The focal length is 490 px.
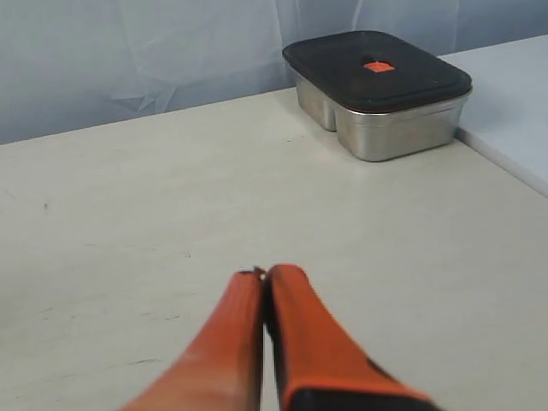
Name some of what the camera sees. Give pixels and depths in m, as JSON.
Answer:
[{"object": "black lid", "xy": [377, 90], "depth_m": 0.493}]

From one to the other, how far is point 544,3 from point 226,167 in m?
0.657

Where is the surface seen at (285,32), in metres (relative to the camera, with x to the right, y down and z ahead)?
(0.017, -0.254, 0.706)

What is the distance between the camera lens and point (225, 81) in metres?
0.720

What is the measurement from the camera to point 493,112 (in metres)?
0.560

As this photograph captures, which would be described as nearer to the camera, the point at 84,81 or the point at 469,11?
the point at 84,81

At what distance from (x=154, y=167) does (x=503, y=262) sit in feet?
1.160

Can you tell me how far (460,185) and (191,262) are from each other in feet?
0.844

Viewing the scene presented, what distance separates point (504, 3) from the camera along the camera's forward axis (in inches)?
31.33

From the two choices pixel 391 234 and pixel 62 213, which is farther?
pixel 62 213

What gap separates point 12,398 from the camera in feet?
1.027

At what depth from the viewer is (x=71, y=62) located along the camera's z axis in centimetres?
64.0

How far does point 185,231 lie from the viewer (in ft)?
1.434

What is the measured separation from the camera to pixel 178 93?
2.324ft

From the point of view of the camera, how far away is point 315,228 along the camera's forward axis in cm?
42.6

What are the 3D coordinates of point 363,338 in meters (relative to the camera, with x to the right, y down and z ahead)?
(0.059, 0.086, 0.330)

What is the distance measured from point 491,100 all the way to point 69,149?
511mm

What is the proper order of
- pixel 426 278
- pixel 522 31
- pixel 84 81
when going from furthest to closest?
pixel 522 31, pixel 84 81, pixel 426 278
